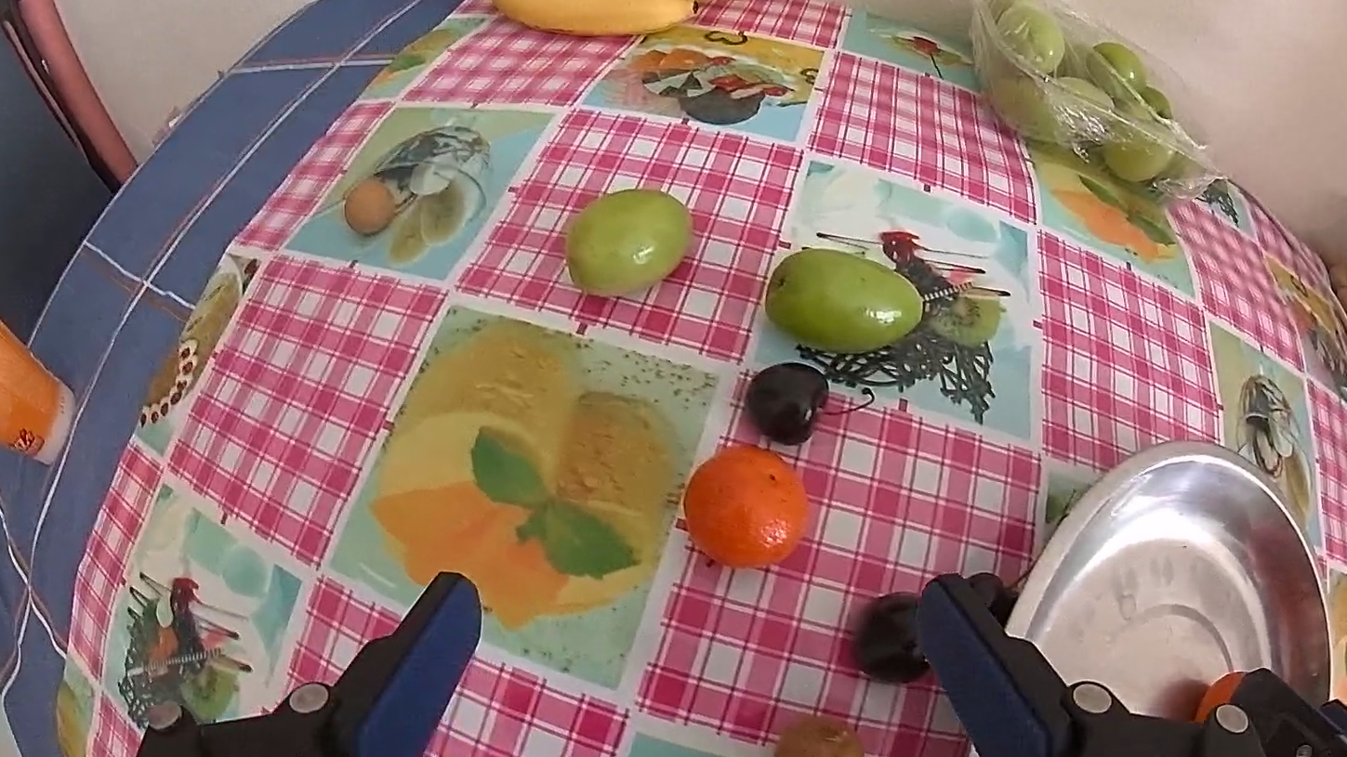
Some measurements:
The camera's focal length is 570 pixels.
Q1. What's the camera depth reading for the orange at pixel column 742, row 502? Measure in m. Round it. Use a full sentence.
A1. The distance from the camera to the orange at pixel column 742, row 502 is 0.16 m.

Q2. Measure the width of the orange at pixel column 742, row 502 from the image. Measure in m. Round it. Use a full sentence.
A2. The true width of the orange at pixel column 742, row 502 is 0.04 m.

